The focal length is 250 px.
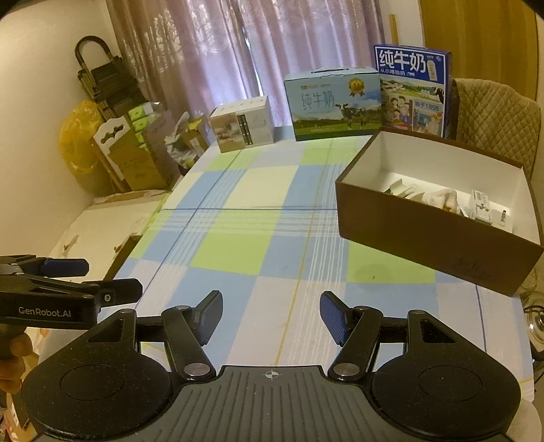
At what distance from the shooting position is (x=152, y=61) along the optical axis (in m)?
1.458

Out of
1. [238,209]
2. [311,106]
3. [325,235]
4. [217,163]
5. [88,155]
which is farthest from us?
[88,155]

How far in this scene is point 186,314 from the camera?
0.093m

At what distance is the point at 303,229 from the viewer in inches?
19.10

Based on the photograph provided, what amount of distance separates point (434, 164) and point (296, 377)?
0.563m

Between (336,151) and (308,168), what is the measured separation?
11.2cm

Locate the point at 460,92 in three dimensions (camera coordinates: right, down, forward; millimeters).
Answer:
(582, -438, 523)

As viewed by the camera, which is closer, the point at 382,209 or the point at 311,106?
the point at 382,209

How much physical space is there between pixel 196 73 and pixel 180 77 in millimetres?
140

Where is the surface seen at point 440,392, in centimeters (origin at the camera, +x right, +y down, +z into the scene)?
(4.0, 3.7, 4.1)

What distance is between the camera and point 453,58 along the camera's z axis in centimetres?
49.3

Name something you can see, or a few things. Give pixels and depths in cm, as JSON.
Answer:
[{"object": "brown cardboard box", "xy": [438, 235], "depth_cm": 30.5}]

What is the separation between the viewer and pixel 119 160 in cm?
124.6

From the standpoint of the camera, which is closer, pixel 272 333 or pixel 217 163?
pixel 272 333

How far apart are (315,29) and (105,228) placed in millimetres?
1711

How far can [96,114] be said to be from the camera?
1.249 meters

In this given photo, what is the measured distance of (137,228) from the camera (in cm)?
112.2

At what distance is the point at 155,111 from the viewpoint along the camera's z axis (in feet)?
4.563
